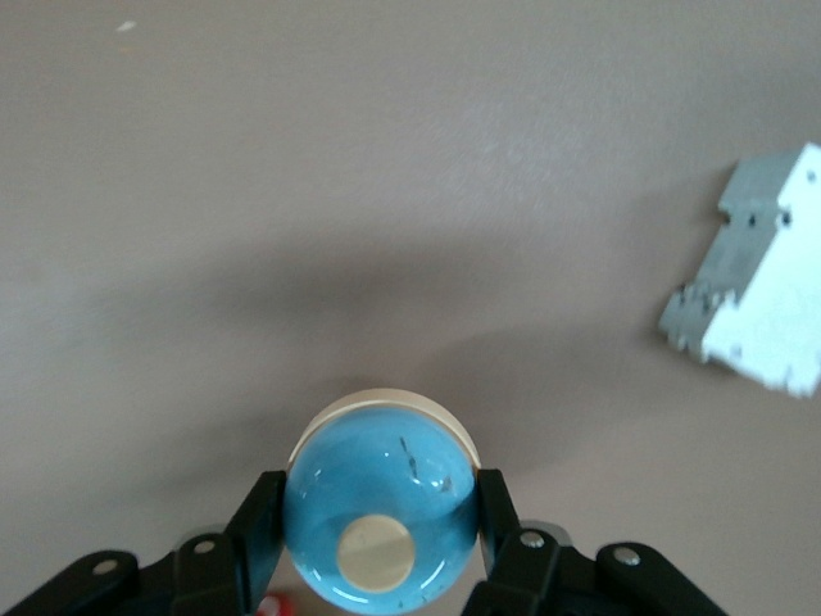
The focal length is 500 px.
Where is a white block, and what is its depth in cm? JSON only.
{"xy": [751, 309], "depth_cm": 16.7}
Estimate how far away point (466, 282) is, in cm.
20.3
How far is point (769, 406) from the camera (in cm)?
20.8
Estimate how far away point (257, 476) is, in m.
0.222
